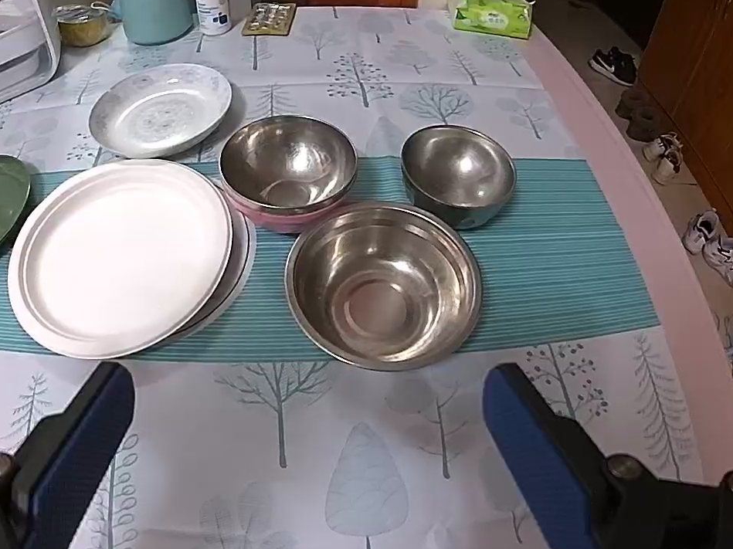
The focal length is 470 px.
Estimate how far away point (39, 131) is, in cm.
55.3
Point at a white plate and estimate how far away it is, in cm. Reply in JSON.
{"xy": [162, 109], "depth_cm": 55.7}
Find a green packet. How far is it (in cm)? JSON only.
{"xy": [480, 8], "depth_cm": 67.5}
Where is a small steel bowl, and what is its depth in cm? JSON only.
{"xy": [381, 283], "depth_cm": 40.6}
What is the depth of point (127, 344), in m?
0.358
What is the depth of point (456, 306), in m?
0.360
